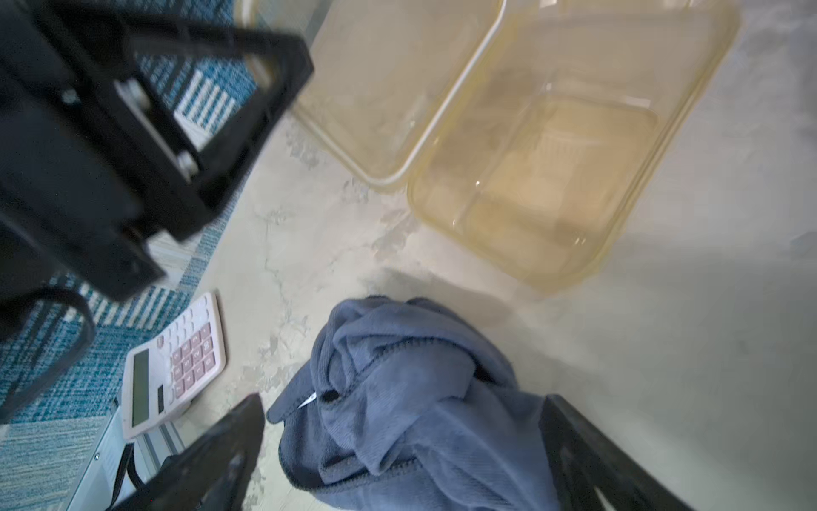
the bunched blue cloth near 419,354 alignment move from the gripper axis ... Right by 0.008 meters / down by 0.033 meters
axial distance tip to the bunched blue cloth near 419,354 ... 0.059 meters
